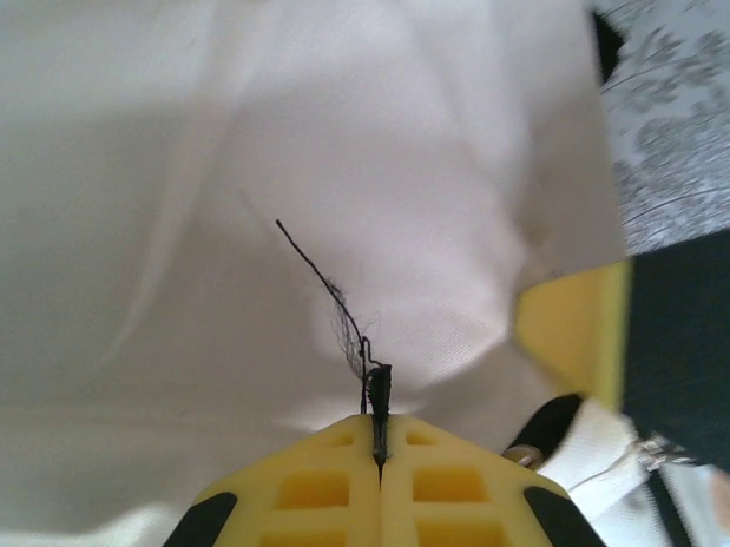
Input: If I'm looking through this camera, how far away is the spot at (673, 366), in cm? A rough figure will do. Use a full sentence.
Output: Seen from the camera, the spot at (673, 366) lies at a depth of 10 cm.
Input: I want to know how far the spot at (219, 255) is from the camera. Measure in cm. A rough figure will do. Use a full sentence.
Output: From the lens, the spot at (219, 255) is about 16 cm away.
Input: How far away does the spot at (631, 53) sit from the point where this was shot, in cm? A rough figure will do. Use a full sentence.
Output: Looking through the camera, the spot at (631, 53) is about 22 cm away.
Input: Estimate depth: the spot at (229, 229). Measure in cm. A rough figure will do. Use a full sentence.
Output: Looking through the camera, the spot at (229, 229) is about 16 cm away.
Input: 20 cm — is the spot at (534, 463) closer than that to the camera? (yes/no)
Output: Yes.
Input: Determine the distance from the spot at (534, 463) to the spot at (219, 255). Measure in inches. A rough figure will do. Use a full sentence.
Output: The actual distance between the spot at (534, 463) and the spot at (219, 255) is close to 5 in.
